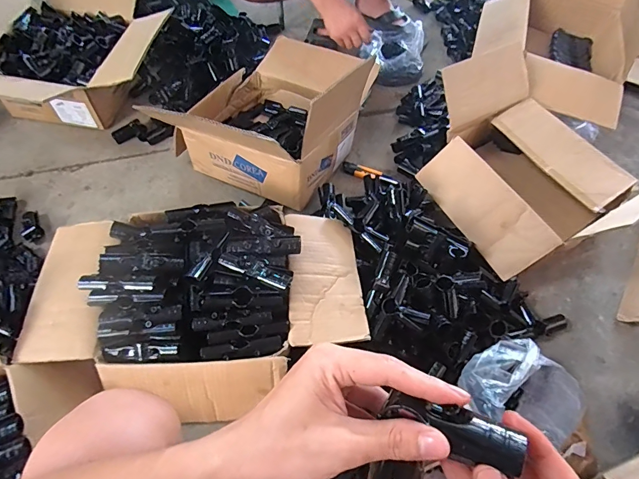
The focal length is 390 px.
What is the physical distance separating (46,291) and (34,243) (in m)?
0.27

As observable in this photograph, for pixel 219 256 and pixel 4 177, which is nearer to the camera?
pixel 219 256

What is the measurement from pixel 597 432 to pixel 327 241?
599 millimetres

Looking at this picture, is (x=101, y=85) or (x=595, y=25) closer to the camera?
(x=101, y=85)

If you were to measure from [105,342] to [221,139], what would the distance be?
1.432 ft

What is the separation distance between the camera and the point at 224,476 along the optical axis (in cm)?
22.9

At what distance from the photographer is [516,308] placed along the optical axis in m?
0.79

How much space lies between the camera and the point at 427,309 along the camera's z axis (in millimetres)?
710

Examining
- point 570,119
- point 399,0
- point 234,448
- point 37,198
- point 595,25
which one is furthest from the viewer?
point 399,0

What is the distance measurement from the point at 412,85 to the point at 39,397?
1.18 m

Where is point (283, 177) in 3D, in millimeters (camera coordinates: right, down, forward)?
(-76, -130, 820)

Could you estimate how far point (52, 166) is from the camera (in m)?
0.99

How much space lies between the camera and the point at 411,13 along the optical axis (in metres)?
1.42

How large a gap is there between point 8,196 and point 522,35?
133.3 cm

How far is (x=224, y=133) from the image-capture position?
2.570ft

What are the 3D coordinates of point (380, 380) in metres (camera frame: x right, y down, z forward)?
(0.037, 0.086, 0.237)

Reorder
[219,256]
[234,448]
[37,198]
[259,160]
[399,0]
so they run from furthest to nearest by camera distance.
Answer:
1. [399,0]
2. [37,198]
3. [259,160]
4. [219,256]
5. [234,448]

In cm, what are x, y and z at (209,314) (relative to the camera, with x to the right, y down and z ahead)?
(-18.1, 12.4, 63.8)

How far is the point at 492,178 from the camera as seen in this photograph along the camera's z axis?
81.8 centimetres

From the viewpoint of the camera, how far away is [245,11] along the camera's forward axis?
54.21 inches

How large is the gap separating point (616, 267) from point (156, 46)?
4.485 ft

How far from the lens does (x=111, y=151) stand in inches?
39.80
